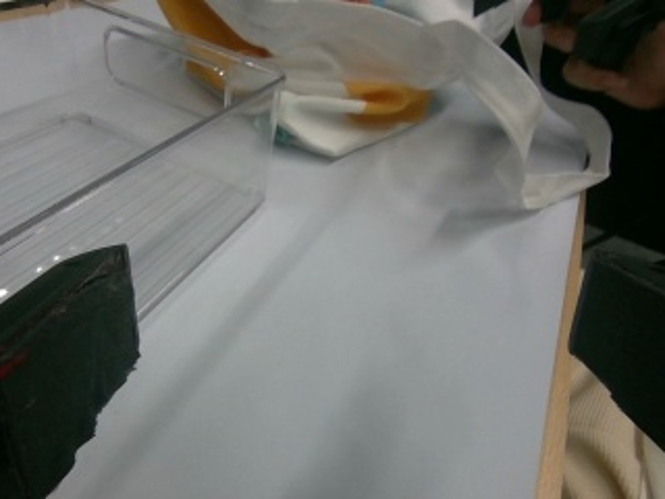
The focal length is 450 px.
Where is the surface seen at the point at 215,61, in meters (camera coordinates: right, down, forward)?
(-0.079, -0.127, 0.297)

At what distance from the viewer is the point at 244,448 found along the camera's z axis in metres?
0.16

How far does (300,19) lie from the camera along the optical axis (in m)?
0.27

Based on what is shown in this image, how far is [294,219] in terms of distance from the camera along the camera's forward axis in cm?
26.3

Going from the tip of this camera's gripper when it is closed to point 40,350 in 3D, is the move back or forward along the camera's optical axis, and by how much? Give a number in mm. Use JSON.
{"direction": "back", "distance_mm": 50}

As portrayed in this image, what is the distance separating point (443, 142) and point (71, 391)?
13.99 inches

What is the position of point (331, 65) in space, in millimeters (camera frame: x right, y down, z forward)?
(-1, -123, 301)

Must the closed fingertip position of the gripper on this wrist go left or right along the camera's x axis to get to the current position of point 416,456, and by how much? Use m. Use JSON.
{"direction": "right", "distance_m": 0.027}

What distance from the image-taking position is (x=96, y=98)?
1.056 ft

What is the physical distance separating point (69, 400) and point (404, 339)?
0.17 metres

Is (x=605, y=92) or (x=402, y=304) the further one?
(x=605, y=92)

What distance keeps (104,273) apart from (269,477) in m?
0.11

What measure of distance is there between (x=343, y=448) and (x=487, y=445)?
0.199 ft

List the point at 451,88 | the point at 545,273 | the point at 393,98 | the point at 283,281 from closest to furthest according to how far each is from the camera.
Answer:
1. the point at 283,281
2. the point at 545,273
3. the point at 393,98
4. the point at 451,88

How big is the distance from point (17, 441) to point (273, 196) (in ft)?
0.74

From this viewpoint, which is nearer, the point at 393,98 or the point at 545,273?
the point at 545,273

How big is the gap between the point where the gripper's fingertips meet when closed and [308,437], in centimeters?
8.7

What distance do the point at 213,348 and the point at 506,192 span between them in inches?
9.85

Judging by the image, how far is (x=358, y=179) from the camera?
310mm

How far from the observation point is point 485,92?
230 mm

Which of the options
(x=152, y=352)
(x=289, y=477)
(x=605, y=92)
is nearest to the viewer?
(x=289, y=477)

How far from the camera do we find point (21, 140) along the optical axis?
10.45 inches

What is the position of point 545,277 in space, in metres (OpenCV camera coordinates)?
(0.128, 0.017, 0.276)

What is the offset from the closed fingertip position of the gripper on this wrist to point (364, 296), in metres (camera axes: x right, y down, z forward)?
(0.011, 0.017, 0.117)

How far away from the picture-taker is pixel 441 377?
0.20 metres

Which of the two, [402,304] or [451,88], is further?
[451,88]

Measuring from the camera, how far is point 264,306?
211 mm
